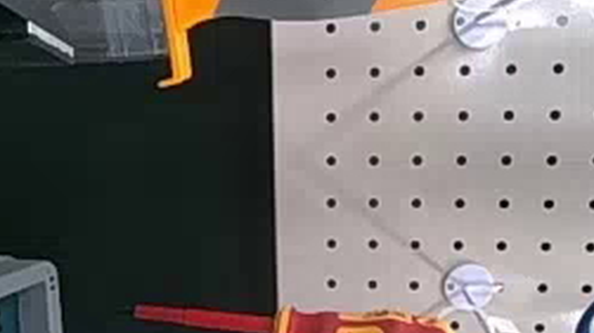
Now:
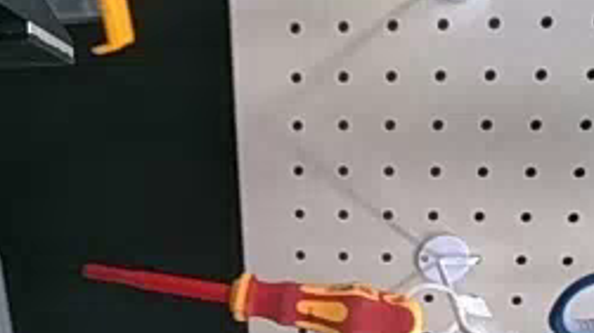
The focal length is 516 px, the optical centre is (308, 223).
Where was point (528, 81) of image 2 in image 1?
[544, 121]
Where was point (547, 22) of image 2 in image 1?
[559, 68]
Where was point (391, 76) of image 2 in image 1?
[418, 117]
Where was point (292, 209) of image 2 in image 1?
[324, 239]
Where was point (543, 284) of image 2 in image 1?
[564, 311]
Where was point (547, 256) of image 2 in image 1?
[567, 284]
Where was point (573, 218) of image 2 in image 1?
[591, 247]
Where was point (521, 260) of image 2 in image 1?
[542, 288]
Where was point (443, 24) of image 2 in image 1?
[465, 70]
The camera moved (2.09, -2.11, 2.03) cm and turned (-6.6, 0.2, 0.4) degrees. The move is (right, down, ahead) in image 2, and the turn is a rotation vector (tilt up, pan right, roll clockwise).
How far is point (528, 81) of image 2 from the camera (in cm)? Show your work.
Match in image 1: (544, 121)
Lens distortion: small
With the camera's turn undone = (544, 121) rotated by (6.6, -0.2, -0.4) degrees = (548, 56)
Shift in y = 56 - 81 = -25 px
Pixels from centre = 56 - 223 = -167 px
Depth = (focal length × move down - pixels from centre × move ahead) / shift = (516 × (-2.11) - (-167) × 2.03) / (-25) = (-1088.76 - (-339.01)) / (-25) = -749.75 / (-25) = 30.0 cm
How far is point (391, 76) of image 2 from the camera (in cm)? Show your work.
Match in image 1: (418, 117)
Lens distortion: small
With the camera's turn undone = (418, 117) rotated by (6.6, -0.2, -0.4) degrees = (419, 53)
Shift in x = 419 - 391 = 28 px
Pixels from centre = 419 - 308 = 111 px
Depth = (focal length × move right - pixels from centre × move ahead) / shift = (516 × 2.09 - 111 × 2.03) / 28 = (1078.44 - 225.33) / 28 = 853.11 / 28 = 30.5 cm
